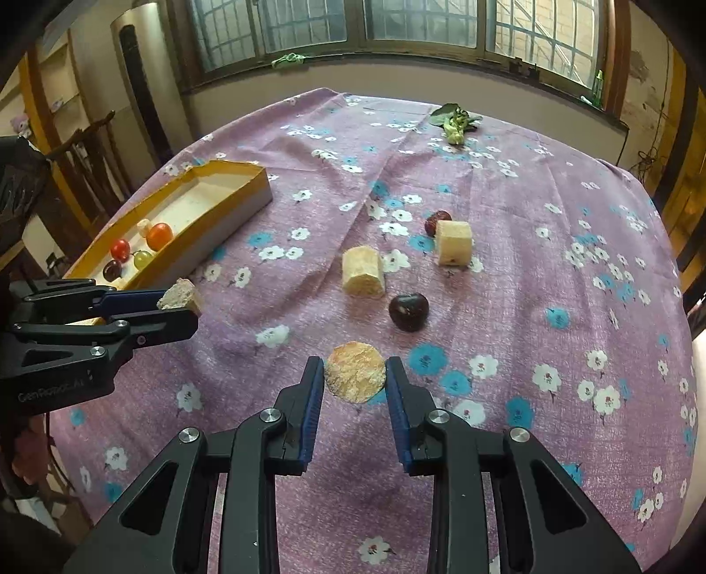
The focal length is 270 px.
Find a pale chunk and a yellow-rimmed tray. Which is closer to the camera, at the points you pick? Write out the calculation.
Pale chunk: pixel (364, 277), depth ≈ 19.2 cm
Yellow-rimmed tray: pixel (204, 204), depth ≈ 31.9 cm
Depths: 19.2 < 31.9
Closer to the camera: pale chunk
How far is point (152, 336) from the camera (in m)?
0.108
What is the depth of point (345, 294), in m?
0.210
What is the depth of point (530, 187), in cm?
29.8
